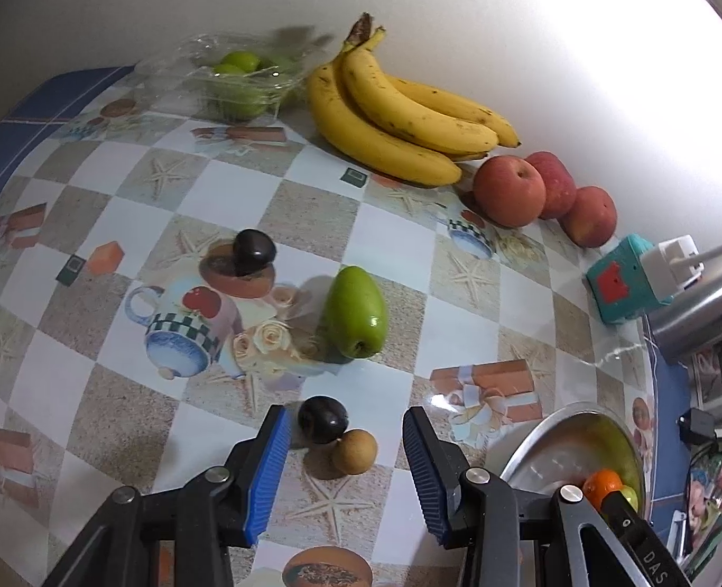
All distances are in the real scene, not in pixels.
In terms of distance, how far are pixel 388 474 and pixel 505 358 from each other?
4.96 inches

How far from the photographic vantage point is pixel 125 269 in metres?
0.183

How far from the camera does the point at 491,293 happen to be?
0.837ft

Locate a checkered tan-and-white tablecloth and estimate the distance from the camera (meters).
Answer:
(316, 209), 0.244 meters

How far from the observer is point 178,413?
0.155 metres

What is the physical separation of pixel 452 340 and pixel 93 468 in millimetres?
255

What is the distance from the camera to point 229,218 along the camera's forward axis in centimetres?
22.2

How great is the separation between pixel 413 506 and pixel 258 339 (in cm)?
14.1

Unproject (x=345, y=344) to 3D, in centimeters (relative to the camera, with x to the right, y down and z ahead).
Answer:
(-0.9, 2.8, 17.9)

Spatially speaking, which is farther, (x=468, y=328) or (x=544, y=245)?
(x=544, y=245)

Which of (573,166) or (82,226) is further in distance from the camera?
(573,166)

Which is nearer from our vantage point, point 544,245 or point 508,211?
point 508,211

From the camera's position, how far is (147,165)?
0.733 feet

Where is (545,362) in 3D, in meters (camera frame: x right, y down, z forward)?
(0.159, 0.055, 0.241)

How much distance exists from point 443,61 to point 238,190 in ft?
0.907

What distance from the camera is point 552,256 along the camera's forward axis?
31.2 cm

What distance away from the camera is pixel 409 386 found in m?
0.201

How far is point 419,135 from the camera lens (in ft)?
0.844
